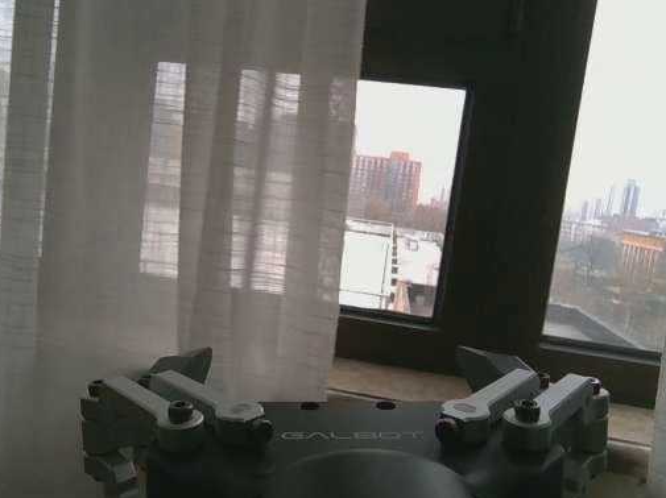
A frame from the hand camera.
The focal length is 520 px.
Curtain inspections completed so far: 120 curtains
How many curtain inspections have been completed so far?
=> 120 curtains
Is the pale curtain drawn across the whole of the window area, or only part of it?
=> The curtain covers only part of the window area.
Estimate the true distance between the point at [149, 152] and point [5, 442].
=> Going straight from the point at [149, 152] to point [5, 442] covers 38.6 centimetres.
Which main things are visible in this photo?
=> A curtain, windows, buildings and a robot gripper
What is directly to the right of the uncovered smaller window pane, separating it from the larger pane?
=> A dark window frame bar
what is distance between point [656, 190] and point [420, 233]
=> The estimated distance from point [420, 233] to point [656, 190] is 29.8 centimetres.
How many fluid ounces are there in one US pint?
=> 16 fluid ounces
